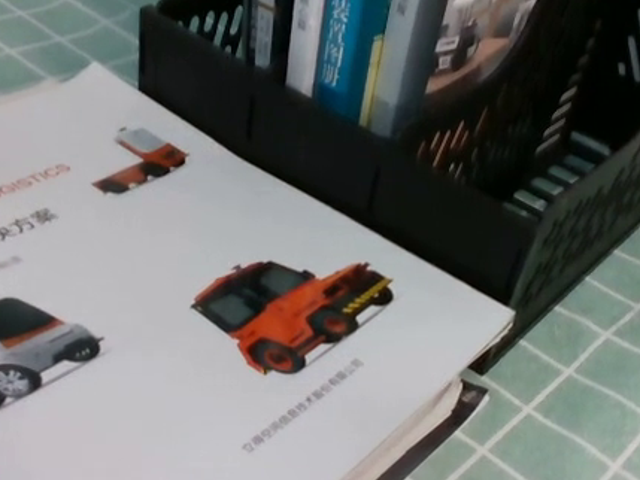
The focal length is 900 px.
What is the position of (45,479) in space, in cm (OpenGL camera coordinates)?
(-10.4, -9.1, -34.2)

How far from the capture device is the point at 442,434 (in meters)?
0.409

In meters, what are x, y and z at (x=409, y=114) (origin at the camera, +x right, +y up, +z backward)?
(0.047, 0.067, -0.480)

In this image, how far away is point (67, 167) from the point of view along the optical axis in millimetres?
499

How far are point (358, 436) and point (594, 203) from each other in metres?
0.180

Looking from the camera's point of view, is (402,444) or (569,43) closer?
(402,444)

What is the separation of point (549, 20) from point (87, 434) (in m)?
0.331

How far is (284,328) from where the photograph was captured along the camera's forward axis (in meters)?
0.418

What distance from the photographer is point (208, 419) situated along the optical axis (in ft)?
1.219

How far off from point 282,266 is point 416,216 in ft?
0.237

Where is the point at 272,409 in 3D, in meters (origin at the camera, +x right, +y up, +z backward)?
(-0.020, -0.072, -0.379)

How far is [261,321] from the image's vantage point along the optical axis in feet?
1.380

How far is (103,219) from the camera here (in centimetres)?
46.8

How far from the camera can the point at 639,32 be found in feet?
2.025

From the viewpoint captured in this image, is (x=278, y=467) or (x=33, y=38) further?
(x=33, y=38)

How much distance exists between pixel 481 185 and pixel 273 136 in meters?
0.128

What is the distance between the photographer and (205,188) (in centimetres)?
49.8

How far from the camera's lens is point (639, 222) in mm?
569

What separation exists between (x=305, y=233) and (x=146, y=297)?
94mm

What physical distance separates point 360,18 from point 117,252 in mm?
167

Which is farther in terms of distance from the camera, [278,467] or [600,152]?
[600,152]
